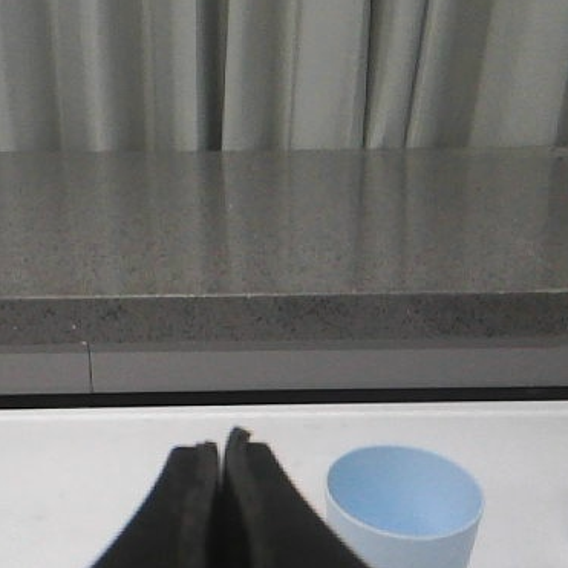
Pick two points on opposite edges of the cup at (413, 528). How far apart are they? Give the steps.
Physical span ≈ 6.7 cm
Edge pixels: (327, 505), (471, 545)
Span in pixels = √((471 − 327)² + (545 − 505)²) = 149 px
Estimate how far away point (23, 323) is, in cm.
57.3
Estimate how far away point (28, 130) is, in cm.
115.4
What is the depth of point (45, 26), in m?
1.117
